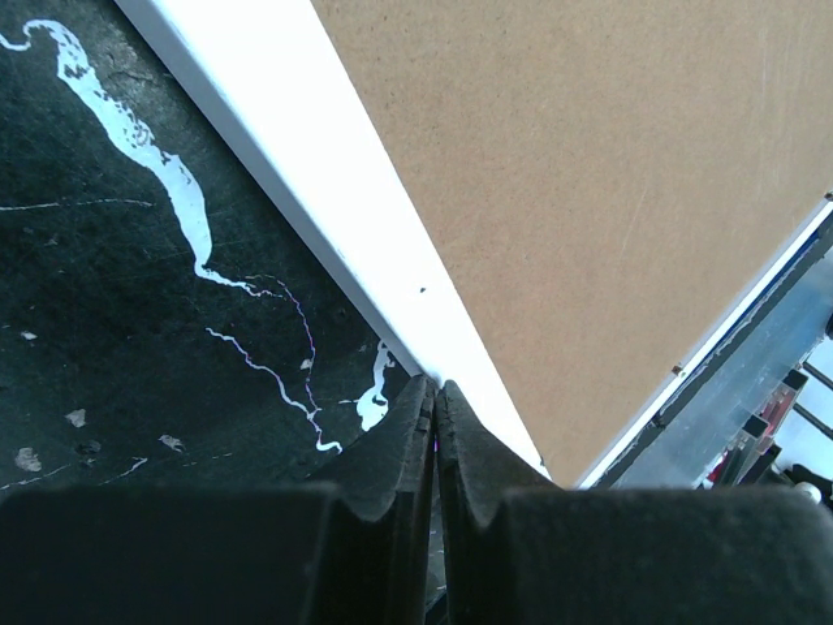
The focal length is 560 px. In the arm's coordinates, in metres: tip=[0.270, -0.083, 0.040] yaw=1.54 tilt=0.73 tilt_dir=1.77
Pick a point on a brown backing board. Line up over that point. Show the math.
Brown backing board: at (624, 137)
Where the gripper would land: (377, 335)
Error right in the picture ~ 0.087 m
Error up in the picture ~ 0.040 m
Picture right, in the arm's axes = (cos(yaw), sin(yaw)) = (cos(1.54), sin(1.54)) = (0.031, 1.000)
Picture up, in the arm's axes = (-sin(yaw), cos(yaw)) = (-1.000, 0.031)
Move = error right * picture right + error up * picture up = 0.087 * (0.031, 1.000) + 0.040 * (-1.000, 0.031) = (-0.037, 0.088) m
Goal = tip + move = (0.270, -0.083) + (-0.037, 0.088) = (0.233, 0.005) m
Distance to move = sqrt((-0.037)**2 + 0.088**2) = 0.095 m
Lined up already (within 0.02 m)? 0.095 >= 0.02, so no
